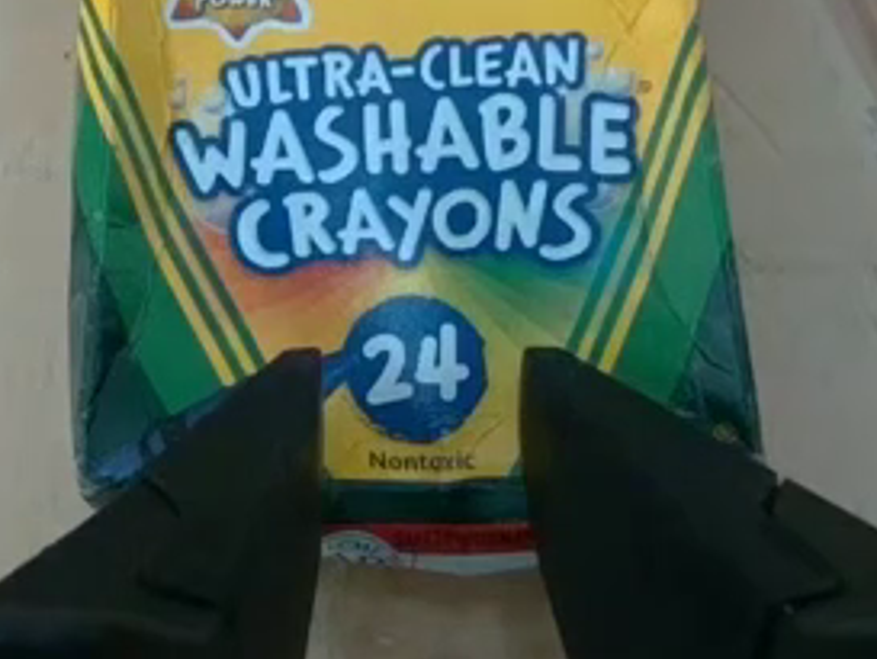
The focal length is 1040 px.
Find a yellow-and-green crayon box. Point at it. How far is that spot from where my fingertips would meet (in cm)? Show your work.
Where the fingertips would meet: pixel (426, 387), depth ~ 11.0 cm
Yellow-and-green crayon box: pixel (396, 165), depth ~ 12.1 cm
Forward = object depth - fingertip depth = 12.1 - 11.0 = 1.1 cm
Right of the fingertips ~ -0.2 cm
Down from the fingertips ~ -2.4 cm
Total distance = sqrt(forward**2 + right**2 + down**2) = sqrt(1.1**2 + (-0.2)**2 + (-2.4)**2) = 2.6 cm
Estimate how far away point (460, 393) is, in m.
0.11
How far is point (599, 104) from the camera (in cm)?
12.0
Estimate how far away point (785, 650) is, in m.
0.06
